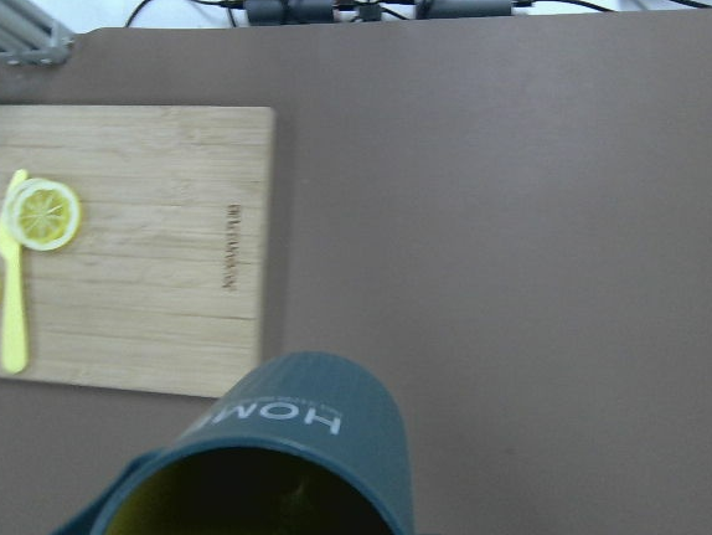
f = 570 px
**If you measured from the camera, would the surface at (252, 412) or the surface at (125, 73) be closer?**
surface at (252, 412)

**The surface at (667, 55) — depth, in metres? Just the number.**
0.435

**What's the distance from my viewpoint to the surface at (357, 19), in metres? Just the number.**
0.543

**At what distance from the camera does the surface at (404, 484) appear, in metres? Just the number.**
0.147

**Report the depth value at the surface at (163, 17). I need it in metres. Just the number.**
0.618

